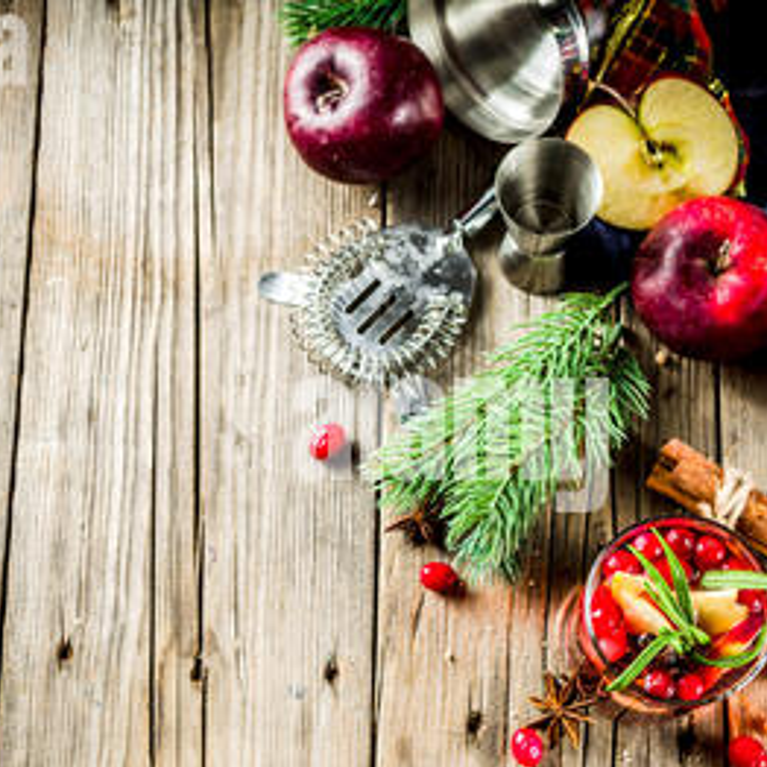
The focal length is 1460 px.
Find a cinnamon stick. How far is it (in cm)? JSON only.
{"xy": [753, 519], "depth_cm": 64.3}
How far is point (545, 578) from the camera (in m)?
0.652
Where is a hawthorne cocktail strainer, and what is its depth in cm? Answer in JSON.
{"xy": [384, 297], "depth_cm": 66.1}
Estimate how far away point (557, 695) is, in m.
0.634
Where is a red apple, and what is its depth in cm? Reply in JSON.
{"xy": [715, 279], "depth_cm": 61.3}
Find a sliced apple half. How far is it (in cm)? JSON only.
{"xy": [660, 150], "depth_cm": 63.3}
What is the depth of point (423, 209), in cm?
67.8
